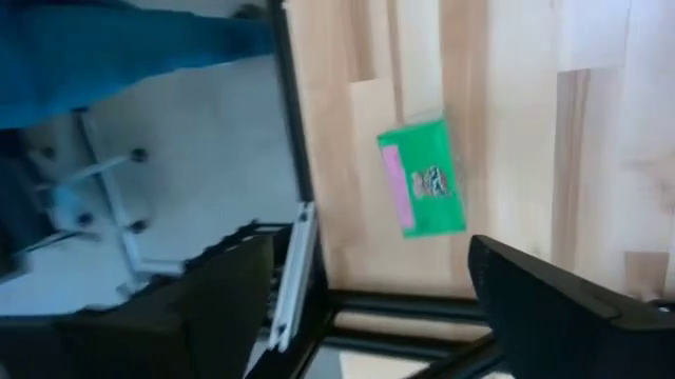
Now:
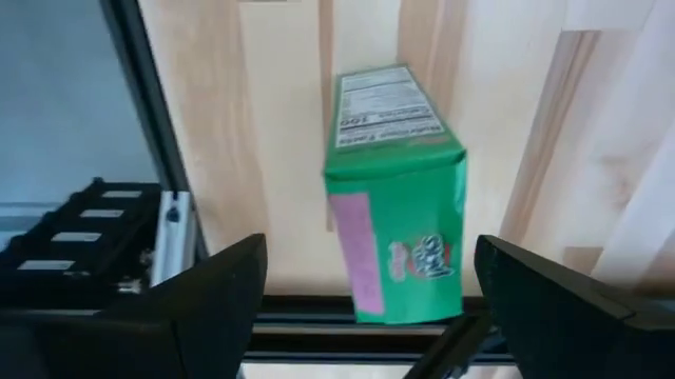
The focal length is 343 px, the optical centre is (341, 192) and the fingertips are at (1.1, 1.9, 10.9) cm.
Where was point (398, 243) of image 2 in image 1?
[415, 173]
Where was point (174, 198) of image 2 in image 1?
[305, 206]
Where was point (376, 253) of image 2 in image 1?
[405, 181]
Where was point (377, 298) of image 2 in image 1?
[409, 214]
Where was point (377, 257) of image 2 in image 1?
[406, 183]
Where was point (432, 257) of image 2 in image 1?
[435, 180]
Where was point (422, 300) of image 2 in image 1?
[436, 213]
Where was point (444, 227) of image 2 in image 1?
[437, 161]
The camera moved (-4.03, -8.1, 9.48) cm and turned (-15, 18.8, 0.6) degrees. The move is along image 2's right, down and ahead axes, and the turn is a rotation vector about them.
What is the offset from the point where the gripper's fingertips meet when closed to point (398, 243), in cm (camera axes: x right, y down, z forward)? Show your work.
Match in image 1: (415, 173)
Lens distortion: small
Corrected for the turn = (415, 173) rotated by (15, -18.8, -0.6) degrees = (301, 79)
Shift in y = 79 − 243 = -164 px
Pixels from centre = 79 − 192 = -113 px
Depth = (focal length × move down − pixels from centre × move ahead) / shift = (343 × (-8.1) − (-113) × 9.48) / (-164) = (-2778.3 − (-1071.24)) / (-164) = -1707.06 / (-164) = 10.4 cm
Right of the camera = (x − centre x) × depth / focal length = (398 − 341) × 10.4 / 343 = 1.7 cm
Down from the camera = (y − centre y) × depth / focal length = (243 − 192) × 10.4 / 343 = 1.5 cm
Offset = (right, down, depth) − fingertips = (1.7, 1.5, 10.4) − (1.1, 1.9, 10.9) = (0.6, -0.4, -0.5) cm
Between the fingers? yes
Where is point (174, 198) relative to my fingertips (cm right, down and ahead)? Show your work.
Match in image 1: (305, 206)
Lens distortion: small
Corrected for the turn = (305, 206) rotated by (15, -18.8, -0.6) degrees = (179, 112)
Shift in y = 112 − 198 = -86 px
Pixels from centre = 112 − 192 = -80 px
Depth = (focal length × move down − pixels from centre × move ahead) / shift = (343 × (-8.1) − (-80) × 9.48) / (-86) = (-2778.3 − (-758.4)) / (-86) = -2019.9 / (-86) = 23.5 cm
Right of the camera = (x − centre x) × depth / focal length = (174 − 341) × 23.5 / 343 = -11.4 cm
Down from the camera = (y − centre y) × depth / focal length = (198 − 192) × 23.5 / 343 = 0.4 cm
Offset = (right, down, depth) − fingertips = (-11.4, 0.4, 23.5) − (1.1, 1.9, 10.9) = (-12.5, -1.5, 12.6) cm
Between the fingers? no
